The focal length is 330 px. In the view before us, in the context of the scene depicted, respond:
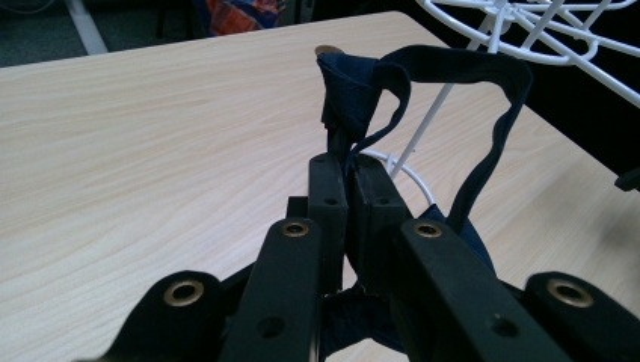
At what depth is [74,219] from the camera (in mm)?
253

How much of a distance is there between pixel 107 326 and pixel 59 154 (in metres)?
0.16

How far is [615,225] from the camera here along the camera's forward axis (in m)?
0.41

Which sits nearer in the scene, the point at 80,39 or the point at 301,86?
the point at 301,86

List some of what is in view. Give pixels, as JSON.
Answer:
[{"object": "dark blue strap", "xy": [438, 67]}]

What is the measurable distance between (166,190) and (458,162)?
1.083ft

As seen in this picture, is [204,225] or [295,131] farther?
[295,131]

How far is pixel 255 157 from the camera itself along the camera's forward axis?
1.094 feet

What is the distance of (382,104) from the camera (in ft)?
1.45

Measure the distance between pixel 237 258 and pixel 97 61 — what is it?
28.6 cm

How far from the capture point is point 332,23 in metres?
0.55

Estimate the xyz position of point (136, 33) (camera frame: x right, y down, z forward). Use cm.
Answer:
(-76.1, -61.3, 135.6)

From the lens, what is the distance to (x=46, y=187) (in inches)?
10.35

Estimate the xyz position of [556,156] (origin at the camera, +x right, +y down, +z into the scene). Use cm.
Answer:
(34.5, -3.5, 47.0)

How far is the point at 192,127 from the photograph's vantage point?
338 mm

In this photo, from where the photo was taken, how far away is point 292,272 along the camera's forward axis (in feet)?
0.21

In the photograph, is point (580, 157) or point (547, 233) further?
point (580, 157)

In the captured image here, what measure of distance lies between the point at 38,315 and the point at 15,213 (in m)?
0.09
